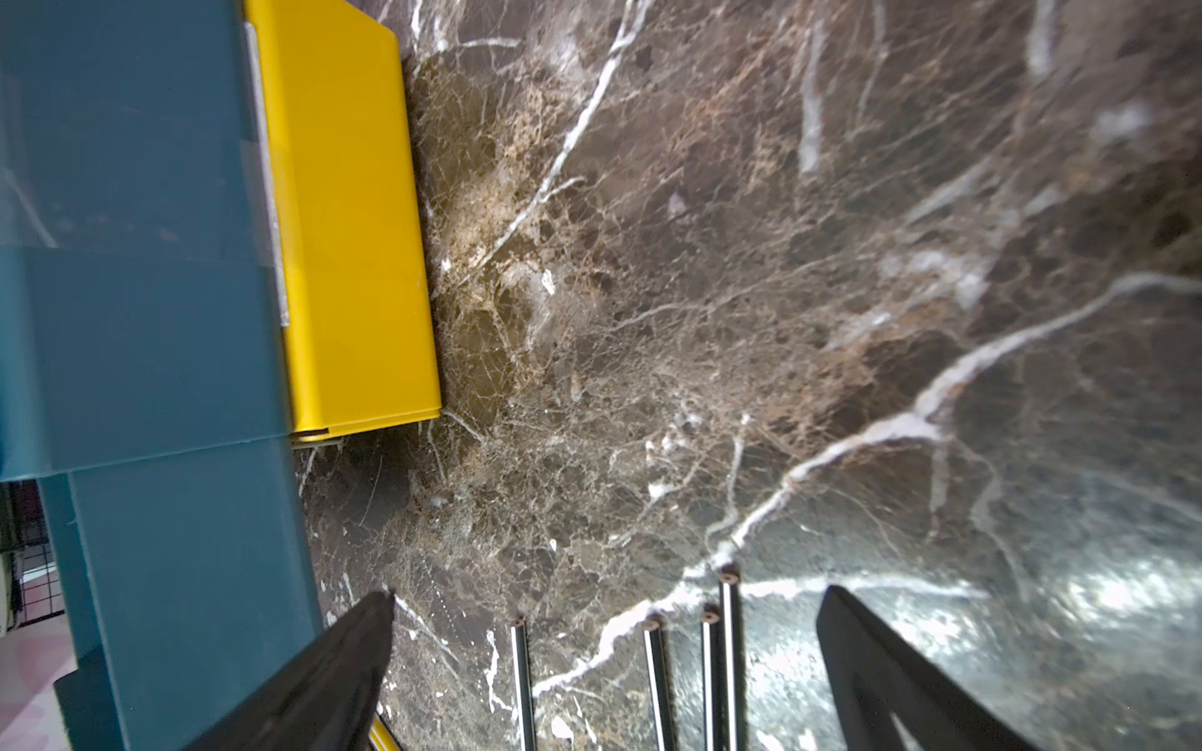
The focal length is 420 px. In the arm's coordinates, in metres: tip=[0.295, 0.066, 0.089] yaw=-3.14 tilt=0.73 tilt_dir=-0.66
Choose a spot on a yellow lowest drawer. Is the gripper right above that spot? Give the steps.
Yellow lowest drawer: pixel (351, 227)
Where the gripper would land: (719, 513)
Error right in the picture ≈ -0.164 m
Error up in the picture ≈ 0.112 m
Picture right, in the arm's axes = (cos(yaw), sin(yaw)) = (cos(-3.14), sin(-3.14)) = (-1.000, -0.002)
Picture up, in the arm's axes = (-sin(yaw), cos(yaw)) = (0.002, -1.000)
Move = error right * picture right + error up * picture up = -0.164 * (-1.000, -0.002) + 0.112 * (0.002, -1.000) = (0.164, -0.112) m
Goal = tip + move = (0.295, 0.066) + (0.164, -0.112) = (0.459, -0.046) m
Distance to move = sqrt(0.164^2 + (-0.112)^2) = 0.199 m
Lined up (within 0.02 m)? 0.199 >= 0.02, so no
